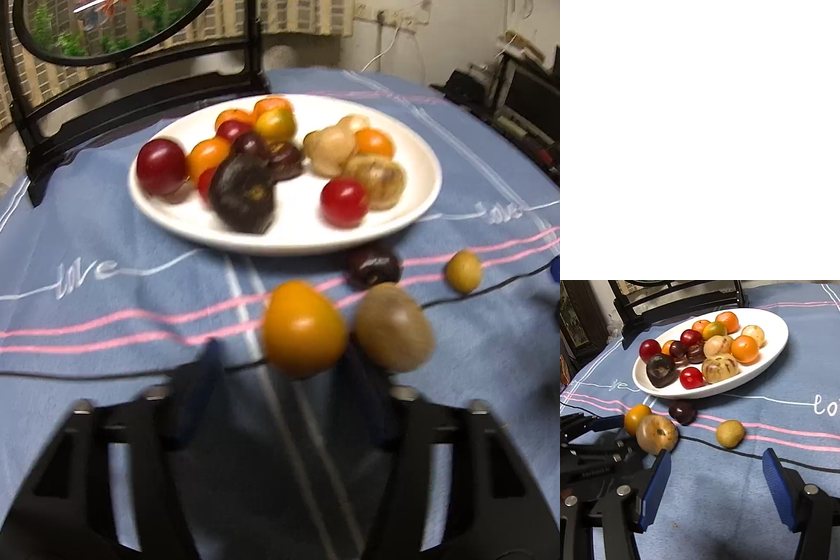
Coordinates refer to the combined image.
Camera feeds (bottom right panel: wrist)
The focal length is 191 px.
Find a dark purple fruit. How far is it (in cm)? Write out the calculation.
Pixel: (683, 412)
Edge pixels: (676, 421), (690, 402)
Apparent span = √((690 − 676)² + (421 − 402)²) = 24 px
Physical span ≈ 2.6 cm
Depth = focal length × physical span ÷ apparent span = 191 × 2.6 ÷ 24 = 20.7 cm
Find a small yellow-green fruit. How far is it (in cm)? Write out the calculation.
Pixel: (730, 434)
Edge pixels: (719, 444), (740, 423)
Apparent span = √((740 − 719)² + (444 − 423)²) = 30 px
Physical span ≈ 2.9 cm
Depth = focal length × physical span ÷ apparent span = 191 × 2.9 ÷ 30 = 18.5 cm
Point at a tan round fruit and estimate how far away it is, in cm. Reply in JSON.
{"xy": [656, 434], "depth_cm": 19.2}
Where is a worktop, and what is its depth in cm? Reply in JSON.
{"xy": [828, 357], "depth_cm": 22.5}
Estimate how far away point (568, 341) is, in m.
1.426
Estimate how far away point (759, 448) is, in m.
0.173
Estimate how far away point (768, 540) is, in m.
0.115
